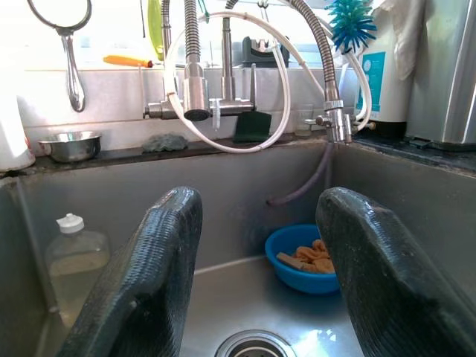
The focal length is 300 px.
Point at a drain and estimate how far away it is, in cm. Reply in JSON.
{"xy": [253, 342], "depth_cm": 40.5}
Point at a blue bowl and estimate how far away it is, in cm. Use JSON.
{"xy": [288, 238], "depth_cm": 56.6}
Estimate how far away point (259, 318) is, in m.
0.450
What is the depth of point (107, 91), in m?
0.473
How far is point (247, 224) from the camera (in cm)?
55.3
